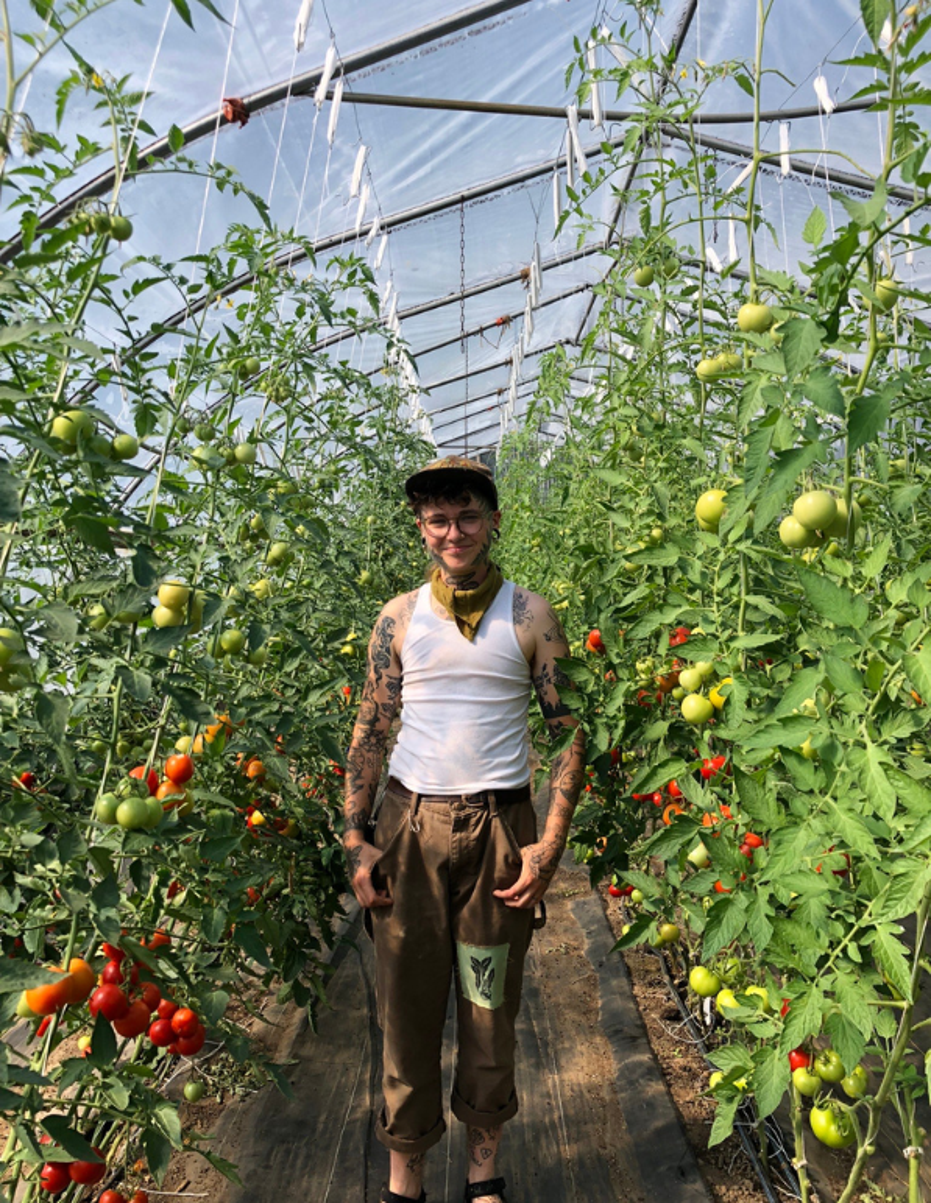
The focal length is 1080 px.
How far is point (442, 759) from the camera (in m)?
2.49
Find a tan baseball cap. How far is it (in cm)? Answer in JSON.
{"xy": [454, 477], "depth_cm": 250.6}
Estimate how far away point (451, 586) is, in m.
2.54
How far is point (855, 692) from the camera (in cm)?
173.0
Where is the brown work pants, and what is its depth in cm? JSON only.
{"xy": [442, 951], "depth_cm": 249.6}
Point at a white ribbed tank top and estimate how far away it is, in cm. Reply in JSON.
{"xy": [463, 703], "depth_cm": 250.6}
